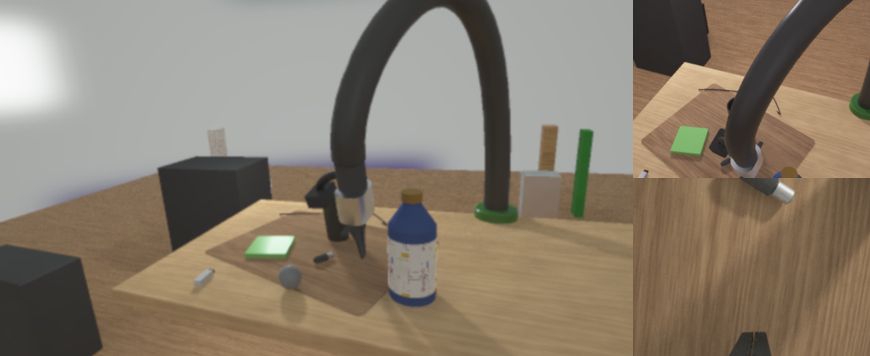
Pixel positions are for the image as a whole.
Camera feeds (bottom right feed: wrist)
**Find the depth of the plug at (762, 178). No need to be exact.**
10 cm

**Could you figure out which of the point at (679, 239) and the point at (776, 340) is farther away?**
the point at (776, 340)

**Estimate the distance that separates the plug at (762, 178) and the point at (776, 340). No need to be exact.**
11 cm

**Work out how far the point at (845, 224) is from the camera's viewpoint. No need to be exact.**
13 cm

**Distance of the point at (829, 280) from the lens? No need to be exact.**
14 cm

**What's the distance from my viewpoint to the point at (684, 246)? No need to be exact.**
12 cm

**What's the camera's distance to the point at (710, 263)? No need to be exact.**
12 cm

